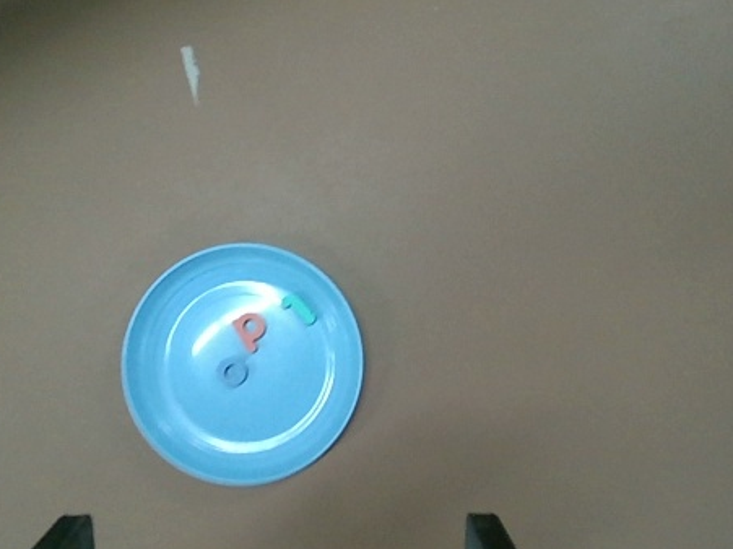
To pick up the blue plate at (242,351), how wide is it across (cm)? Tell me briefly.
It measures about 19.7 cm.

